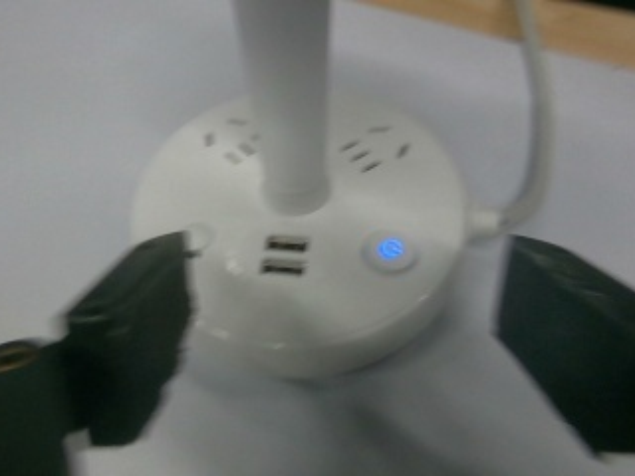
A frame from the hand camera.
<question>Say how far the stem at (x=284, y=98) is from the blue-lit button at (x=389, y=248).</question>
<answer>approx 5.7 cm</answer>
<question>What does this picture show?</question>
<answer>A round white power strip base with sockets, two USB ports, a glowing blue button and a white post sits on a pale surface between dark gripper fingers.</answer>
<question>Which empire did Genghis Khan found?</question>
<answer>The Mongol Empire.</answer>
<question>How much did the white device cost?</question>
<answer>Can't tell from the photo.</answer>
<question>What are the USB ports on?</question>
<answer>The round white base.</answer>
